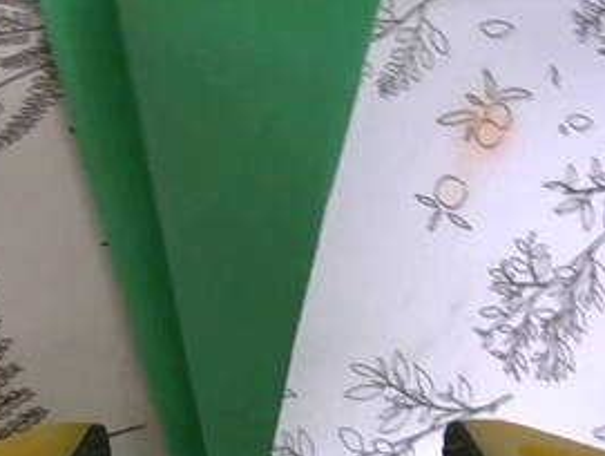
Looking at the spot at x=123, y=309 and the spot at x=527, y=63, the camera sits closer to the spot at x=123, y=309.
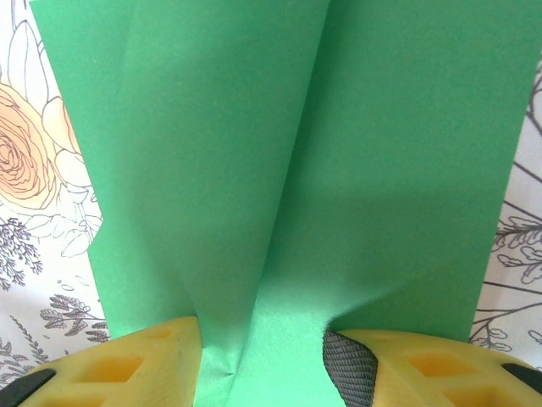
Looking at the spot at x=18, y=181 and the spot at x=183, y=72, the camera sits closer to the spot at x=183, y=72.
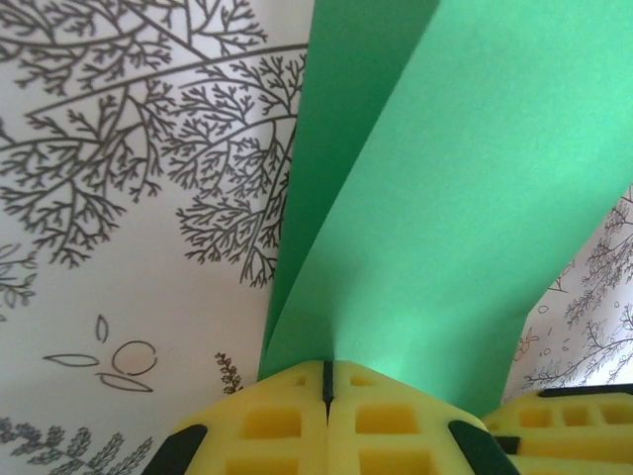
Looking at the spot at x=257, y=178 and the spot at x=359, y=329, the camera sits closer to the spot at x=257, y=178.
